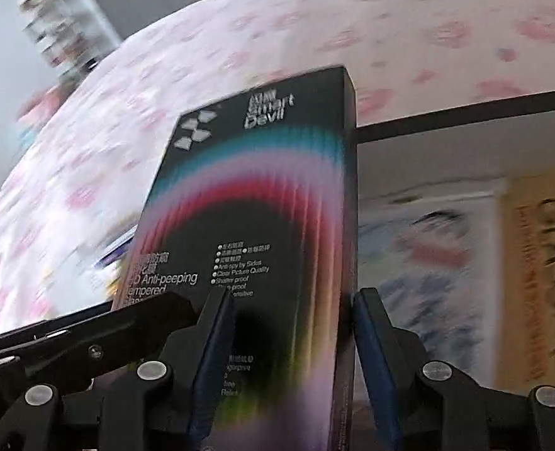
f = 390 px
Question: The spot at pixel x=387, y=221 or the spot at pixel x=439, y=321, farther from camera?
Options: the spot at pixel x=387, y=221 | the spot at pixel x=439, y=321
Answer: the spot at pixel x=387, y=221

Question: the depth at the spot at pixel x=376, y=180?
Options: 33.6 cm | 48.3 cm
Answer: 33.6 cm

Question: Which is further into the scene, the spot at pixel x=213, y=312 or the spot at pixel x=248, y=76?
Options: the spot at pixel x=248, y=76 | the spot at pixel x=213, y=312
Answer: the spot at pixel x=248, y=76

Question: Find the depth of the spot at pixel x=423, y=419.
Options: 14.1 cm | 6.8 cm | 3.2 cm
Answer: 6.8 cm

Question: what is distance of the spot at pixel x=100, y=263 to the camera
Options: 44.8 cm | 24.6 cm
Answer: 44.8 cm

